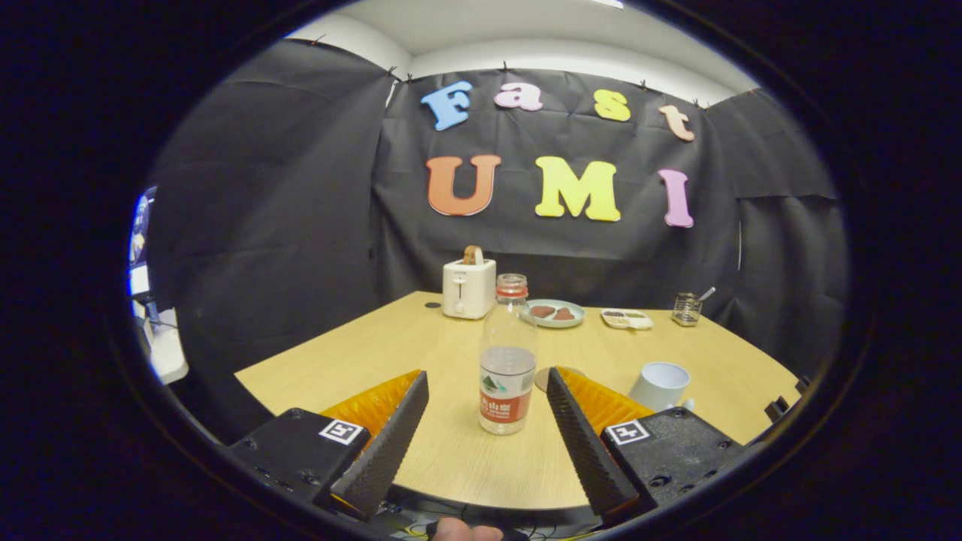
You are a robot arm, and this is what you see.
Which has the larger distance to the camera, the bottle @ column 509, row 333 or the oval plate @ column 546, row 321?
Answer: The oval plate is farther.
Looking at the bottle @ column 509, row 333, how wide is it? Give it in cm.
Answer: About 5.0 cm, judging by the image.
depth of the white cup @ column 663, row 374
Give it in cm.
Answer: It's about 23.5 cm away.
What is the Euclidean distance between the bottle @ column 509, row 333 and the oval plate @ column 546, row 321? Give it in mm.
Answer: I'd say 396 mm.
